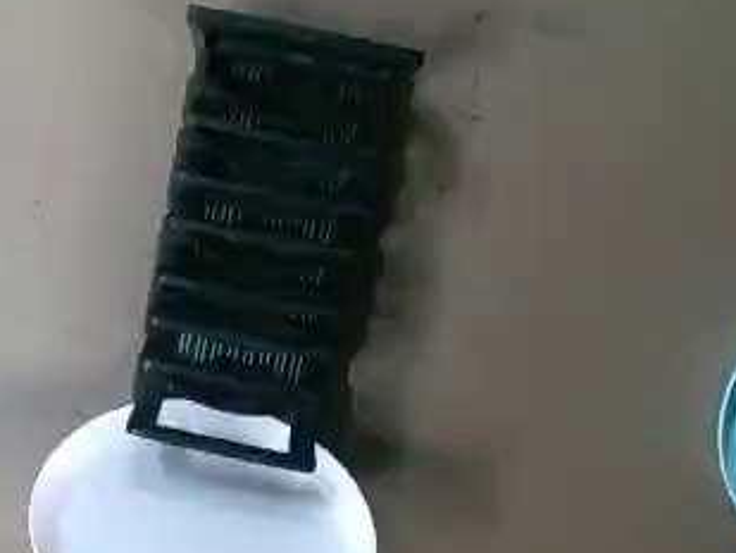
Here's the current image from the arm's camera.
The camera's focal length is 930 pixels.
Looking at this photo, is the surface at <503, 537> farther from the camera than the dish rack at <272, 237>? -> Yes.
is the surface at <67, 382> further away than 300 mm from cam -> Yes.
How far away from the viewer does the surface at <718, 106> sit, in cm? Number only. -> 57.4
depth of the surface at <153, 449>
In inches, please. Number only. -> 20.8
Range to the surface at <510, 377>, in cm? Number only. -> 58.4
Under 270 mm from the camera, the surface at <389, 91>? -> No.
